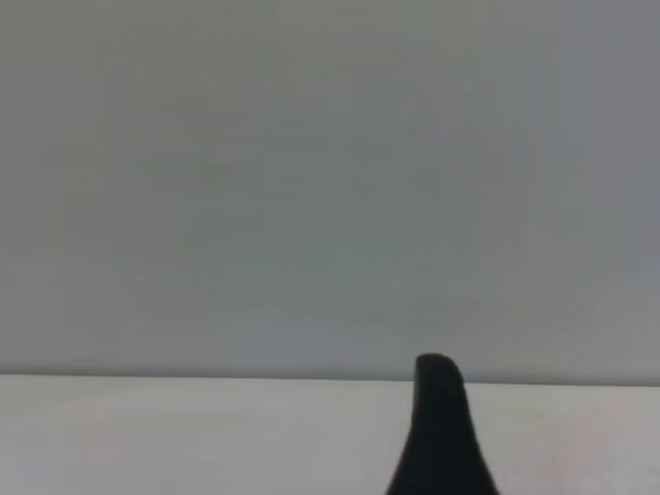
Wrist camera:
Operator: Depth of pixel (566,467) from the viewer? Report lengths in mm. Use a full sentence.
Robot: The estimated depth of pixel (566,467) from the camera is 744 millimeters.
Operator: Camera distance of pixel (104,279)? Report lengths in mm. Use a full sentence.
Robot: The distance from the camera to pixel (104,279) is 649 millimeters.
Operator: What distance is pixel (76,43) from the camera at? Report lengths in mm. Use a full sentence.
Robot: The estimated depth of pixel (76,43) from the camera is 505 millimeters.
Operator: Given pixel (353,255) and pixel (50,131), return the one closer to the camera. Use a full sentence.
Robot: Weighing pixel (353,255) against pixel (50,131) for camera distance, the nearer is pixel (50,131).
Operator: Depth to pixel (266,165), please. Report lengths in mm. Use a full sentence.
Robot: The photo places pixel (266,165) at a depth of 586 millimeters.
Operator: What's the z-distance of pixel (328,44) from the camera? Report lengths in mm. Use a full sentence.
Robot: The camera is separated from pixel (328,44) by 523 millimeters.
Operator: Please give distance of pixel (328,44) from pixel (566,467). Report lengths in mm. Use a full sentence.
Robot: The real-world distance between pixel (328,44) and pixel (566,467) is approximately 550 millimeters.
